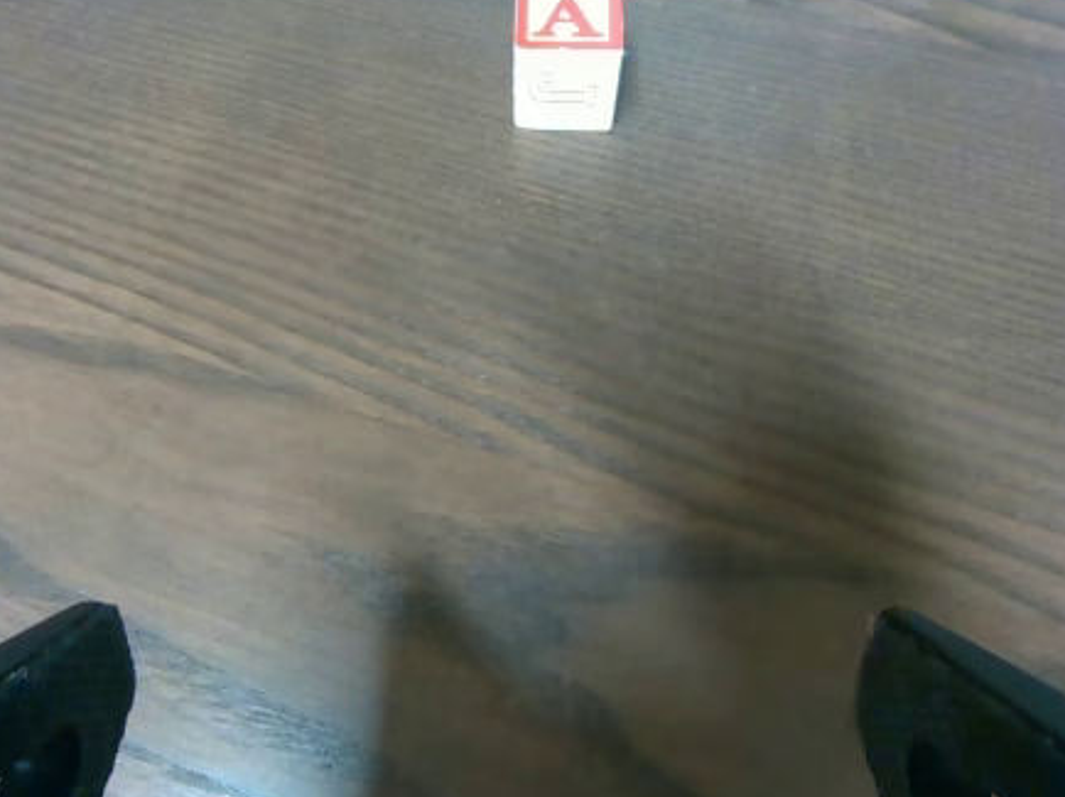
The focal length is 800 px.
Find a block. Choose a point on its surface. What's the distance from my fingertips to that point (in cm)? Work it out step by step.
Where the fingertips would meet: pixel (477, 648), depth ≈ 9.5 cm
Block: pixel (565, 8), depth ≈ 22.2 cm
Ahead = object depth - fingertip depth = 22.2 - 9.5 = 12.7 cm
Right of the fingertips ≈ 2.3 cm
Down from the fingertips ≈ -13.4 cm
Total distance = sqrt(ahead^2 + right^2 + down^2) = sqrt(12.7^2 + 2.3^2 + (-13.4)^2) = 18.6 cm
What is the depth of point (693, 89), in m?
0.25
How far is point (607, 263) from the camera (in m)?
0.22
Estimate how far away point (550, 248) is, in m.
0.22
